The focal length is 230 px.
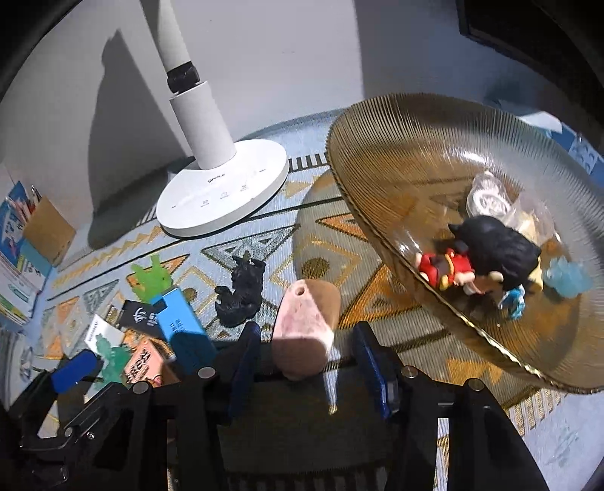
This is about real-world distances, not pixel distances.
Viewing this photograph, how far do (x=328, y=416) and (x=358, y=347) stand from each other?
4.1 centimetres

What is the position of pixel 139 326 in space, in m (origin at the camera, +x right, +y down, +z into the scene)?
(-0.122, 0.044, 0.138)

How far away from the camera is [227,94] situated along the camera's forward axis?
22.6cm

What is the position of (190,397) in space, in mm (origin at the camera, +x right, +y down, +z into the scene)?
(-36, 42, 60)

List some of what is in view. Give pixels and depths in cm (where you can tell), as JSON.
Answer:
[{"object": "glass dish", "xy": [378, 159]}, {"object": "pink eraser", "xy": [303, 328], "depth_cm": 12.1}]

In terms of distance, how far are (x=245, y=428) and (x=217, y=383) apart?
5.8 centimetres

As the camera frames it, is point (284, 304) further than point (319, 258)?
No

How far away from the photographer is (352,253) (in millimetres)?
157

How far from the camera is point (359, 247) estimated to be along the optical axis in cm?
15.8

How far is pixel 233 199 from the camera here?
7.46 inches

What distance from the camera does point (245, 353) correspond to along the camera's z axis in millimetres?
90

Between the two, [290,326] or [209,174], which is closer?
[290,326]

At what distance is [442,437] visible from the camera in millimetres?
81

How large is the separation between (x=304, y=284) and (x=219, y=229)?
0.319 ft

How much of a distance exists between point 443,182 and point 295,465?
242 mm

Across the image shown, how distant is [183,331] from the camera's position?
0.393ft

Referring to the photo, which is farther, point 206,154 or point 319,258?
point 206,154

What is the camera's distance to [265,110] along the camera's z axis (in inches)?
10.08
